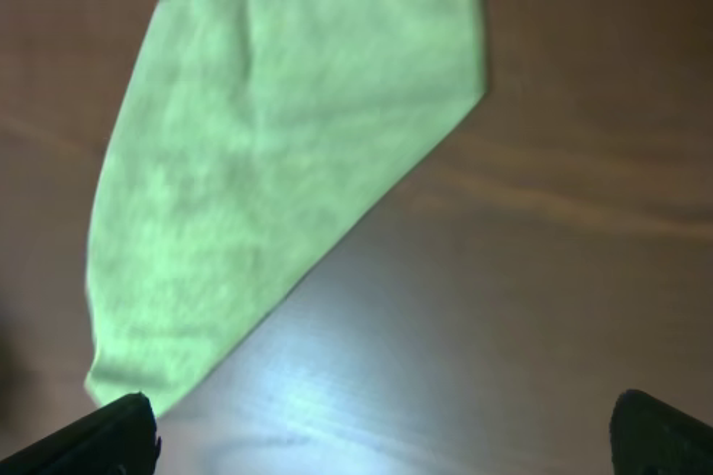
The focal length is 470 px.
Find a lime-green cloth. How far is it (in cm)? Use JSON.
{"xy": [297, 96], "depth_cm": 31.5}
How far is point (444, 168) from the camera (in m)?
0.300
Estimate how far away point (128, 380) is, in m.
0.362
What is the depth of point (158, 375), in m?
0.355
